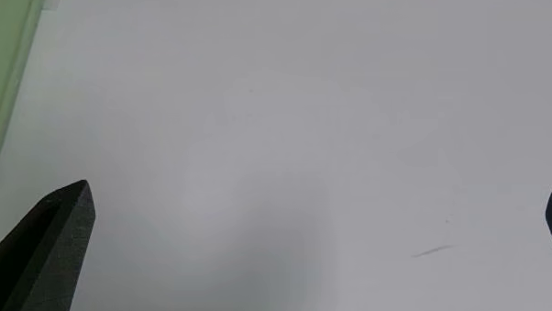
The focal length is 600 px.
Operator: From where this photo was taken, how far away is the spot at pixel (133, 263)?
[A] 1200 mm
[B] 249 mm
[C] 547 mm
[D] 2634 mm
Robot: [B]
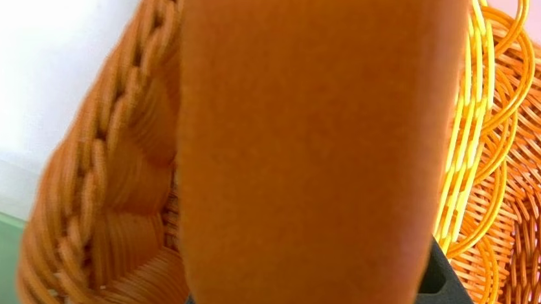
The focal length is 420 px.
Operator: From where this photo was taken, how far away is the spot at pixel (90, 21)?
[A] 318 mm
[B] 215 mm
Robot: [B]
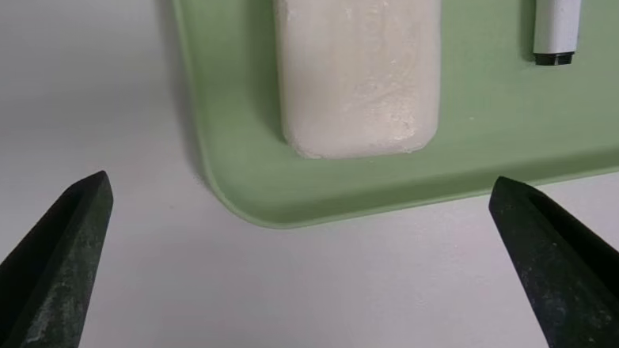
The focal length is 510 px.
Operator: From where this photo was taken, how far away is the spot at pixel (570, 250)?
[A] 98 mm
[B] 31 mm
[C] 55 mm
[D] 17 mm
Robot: [A]
